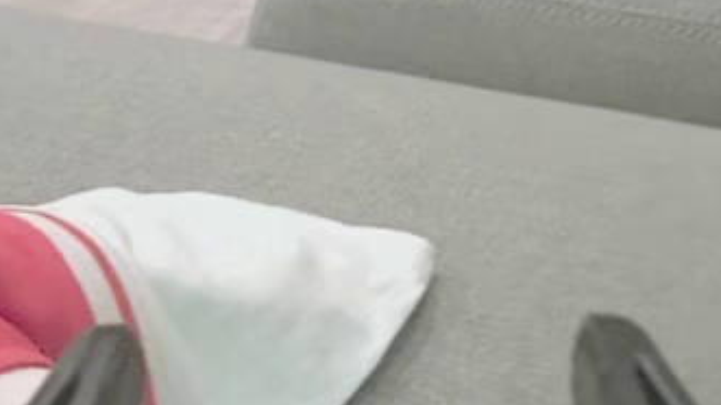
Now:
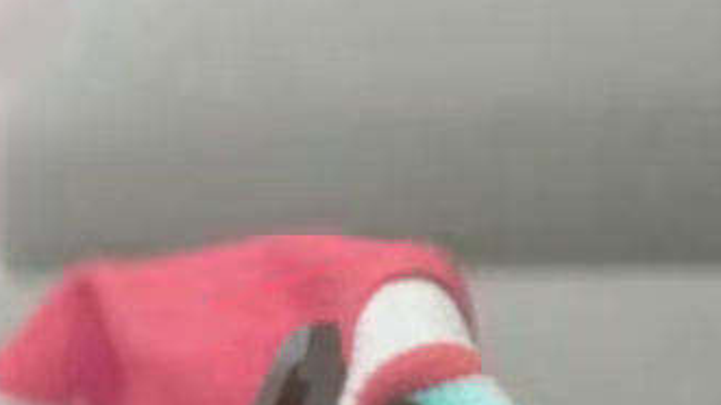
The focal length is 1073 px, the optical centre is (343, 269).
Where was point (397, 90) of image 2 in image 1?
out of view
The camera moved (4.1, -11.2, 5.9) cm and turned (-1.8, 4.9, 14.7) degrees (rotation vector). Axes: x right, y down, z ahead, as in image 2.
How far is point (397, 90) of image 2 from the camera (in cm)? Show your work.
Match in image 1: out of view, so can't triangulate
Estimated depth ≈ 52.3 cm
